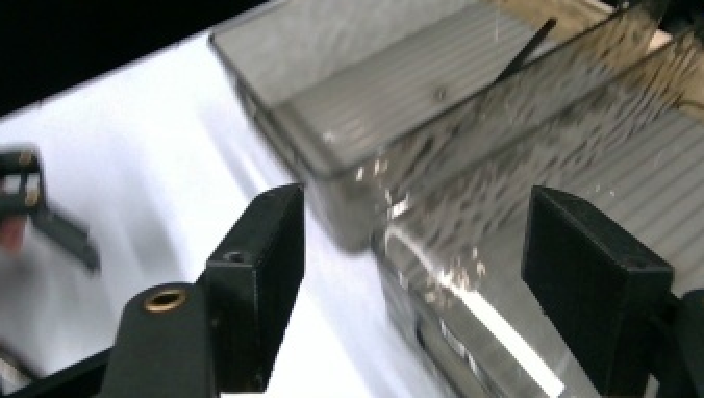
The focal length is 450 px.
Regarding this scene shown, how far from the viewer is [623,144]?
0.931ft

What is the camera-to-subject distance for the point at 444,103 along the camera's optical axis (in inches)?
12.96

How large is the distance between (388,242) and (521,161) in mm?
83

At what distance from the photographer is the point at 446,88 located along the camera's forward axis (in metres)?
0.337

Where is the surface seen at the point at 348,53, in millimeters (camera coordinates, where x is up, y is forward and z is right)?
(117, 359, -2)

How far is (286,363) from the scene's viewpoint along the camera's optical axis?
0.781ft

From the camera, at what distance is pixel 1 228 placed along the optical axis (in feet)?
0.763

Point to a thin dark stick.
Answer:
(528, 48)

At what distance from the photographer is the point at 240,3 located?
1.708 ft

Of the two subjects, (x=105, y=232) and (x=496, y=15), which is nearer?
(x=105, y=232)

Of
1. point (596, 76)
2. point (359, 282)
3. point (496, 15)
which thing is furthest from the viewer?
point (496, 15)

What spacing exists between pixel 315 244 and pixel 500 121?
0.131 meters

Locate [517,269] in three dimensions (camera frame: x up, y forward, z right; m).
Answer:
(-0.039, 0.246, 0.091)

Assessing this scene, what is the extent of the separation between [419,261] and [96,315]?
0.192 meters

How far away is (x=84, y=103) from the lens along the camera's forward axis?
1.294 ft

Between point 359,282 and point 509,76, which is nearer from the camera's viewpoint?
point 509,76

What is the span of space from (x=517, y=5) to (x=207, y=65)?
278 mm

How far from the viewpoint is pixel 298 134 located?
33.3cm
